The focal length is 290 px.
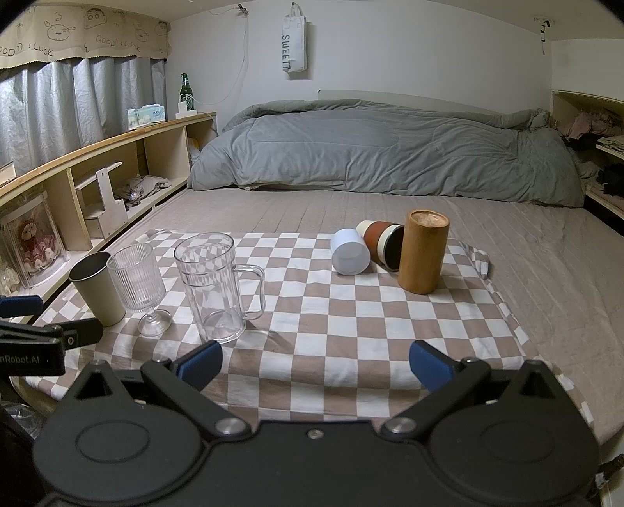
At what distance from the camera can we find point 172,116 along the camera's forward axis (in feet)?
4.421

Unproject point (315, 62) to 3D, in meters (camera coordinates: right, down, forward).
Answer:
(-0.014, -1.048, 1.184)

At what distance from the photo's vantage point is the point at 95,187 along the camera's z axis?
2.336ft

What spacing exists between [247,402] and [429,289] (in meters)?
0.318

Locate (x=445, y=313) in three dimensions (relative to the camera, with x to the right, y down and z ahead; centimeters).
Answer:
(19.0, 6.4, 40.2)

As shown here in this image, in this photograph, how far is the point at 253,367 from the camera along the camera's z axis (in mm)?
336

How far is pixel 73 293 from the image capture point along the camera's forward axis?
1.528ft

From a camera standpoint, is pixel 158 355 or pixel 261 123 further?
pixel 261 123

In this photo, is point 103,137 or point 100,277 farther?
point 103,137

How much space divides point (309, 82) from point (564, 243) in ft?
4.398

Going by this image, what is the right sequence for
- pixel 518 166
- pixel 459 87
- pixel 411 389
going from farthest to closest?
pixel 459 87 → pixel 518 166 → pixel 411 389

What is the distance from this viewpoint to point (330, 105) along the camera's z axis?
48.95 inches

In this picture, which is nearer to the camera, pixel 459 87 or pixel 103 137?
pixel 103 137

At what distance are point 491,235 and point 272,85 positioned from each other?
4.061ft

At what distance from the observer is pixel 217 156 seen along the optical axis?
108.3 centimetres

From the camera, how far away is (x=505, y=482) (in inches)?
1.25

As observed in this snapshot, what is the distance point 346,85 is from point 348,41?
25.0 centimetres

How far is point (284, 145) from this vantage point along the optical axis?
108.9 cm

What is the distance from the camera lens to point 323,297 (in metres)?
0.445

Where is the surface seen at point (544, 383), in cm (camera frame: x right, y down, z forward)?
(6.6, 3.3, 6.1)

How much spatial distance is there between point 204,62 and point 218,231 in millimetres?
1111

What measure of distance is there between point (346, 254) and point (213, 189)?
34.52 inches

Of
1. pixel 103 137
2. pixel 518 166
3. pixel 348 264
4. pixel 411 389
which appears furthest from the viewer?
pixel 518 166
